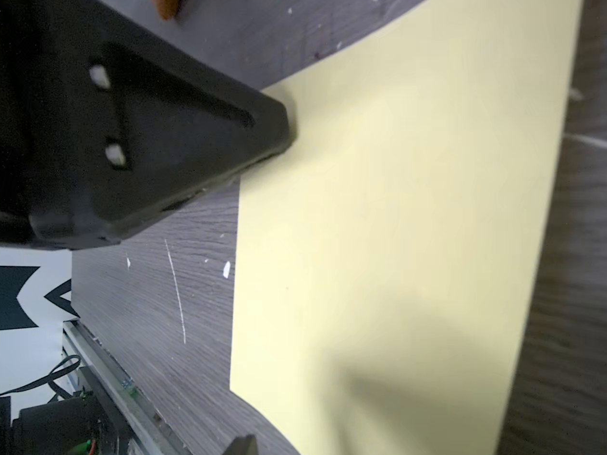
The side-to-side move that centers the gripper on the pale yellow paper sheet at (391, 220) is 0.5 inches to the right.
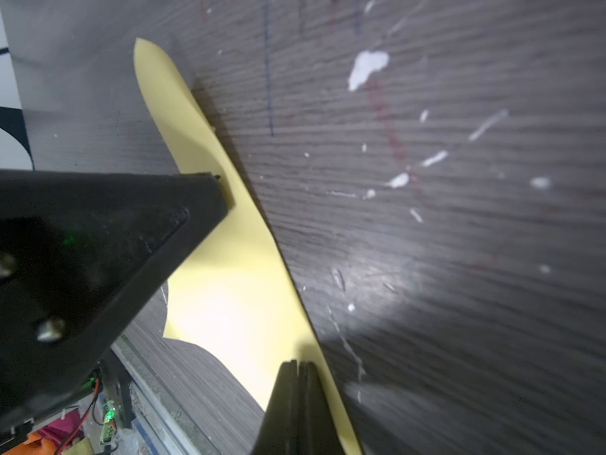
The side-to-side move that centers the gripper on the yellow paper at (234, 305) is 1.3 inches to the left.
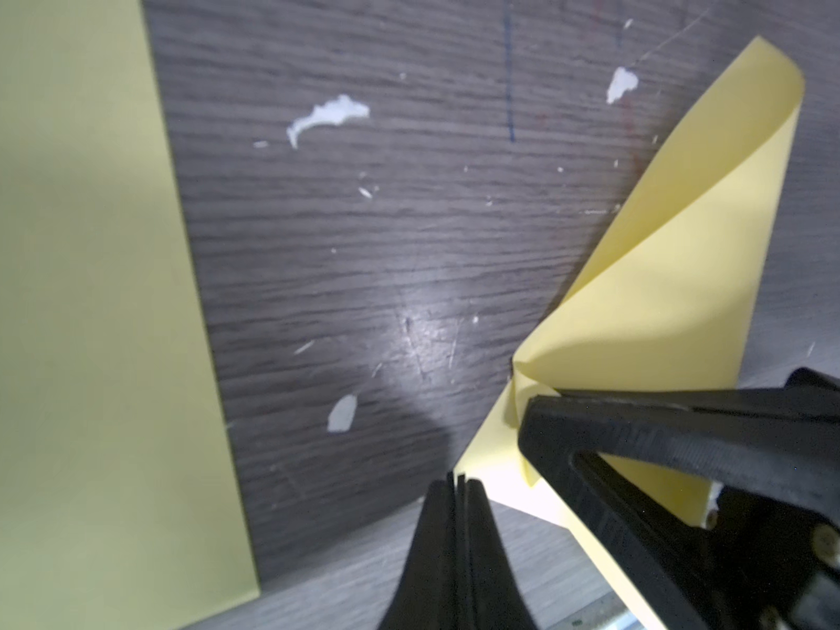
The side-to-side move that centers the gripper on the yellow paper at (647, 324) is 2.4 inches to the right.
